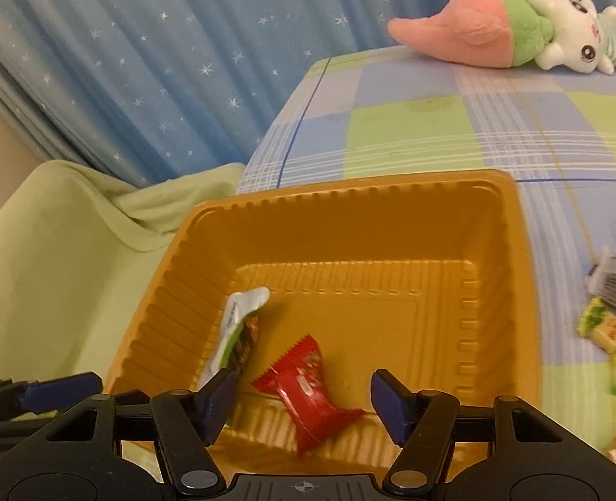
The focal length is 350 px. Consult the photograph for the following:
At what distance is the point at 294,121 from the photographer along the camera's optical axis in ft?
1.638

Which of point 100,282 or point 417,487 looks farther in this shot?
point 100,282

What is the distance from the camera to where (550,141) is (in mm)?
298

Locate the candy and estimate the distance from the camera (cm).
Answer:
(309, 395), 19.8 cm

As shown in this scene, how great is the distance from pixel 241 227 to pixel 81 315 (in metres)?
0.914

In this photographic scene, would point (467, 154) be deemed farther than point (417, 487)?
Yes

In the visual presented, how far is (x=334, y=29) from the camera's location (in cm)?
63.7

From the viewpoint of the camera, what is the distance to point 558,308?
0.661ft

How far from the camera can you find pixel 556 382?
0.172 m

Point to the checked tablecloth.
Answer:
(424, 128)

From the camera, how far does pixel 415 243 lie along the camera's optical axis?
0.260 meters

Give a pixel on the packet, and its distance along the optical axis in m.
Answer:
[238, 326], 0.259 m

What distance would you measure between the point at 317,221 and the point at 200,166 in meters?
0.901

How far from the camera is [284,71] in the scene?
2.493 feet

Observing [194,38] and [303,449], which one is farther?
[194,38]

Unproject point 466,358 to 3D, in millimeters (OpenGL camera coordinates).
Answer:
(103, -68, -206)

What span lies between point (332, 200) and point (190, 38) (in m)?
0.683

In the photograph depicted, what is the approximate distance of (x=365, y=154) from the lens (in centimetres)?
38.4

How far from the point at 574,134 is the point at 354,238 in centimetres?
28.0

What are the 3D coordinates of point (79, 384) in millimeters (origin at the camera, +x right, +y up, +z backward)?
(-142, -79, -176)
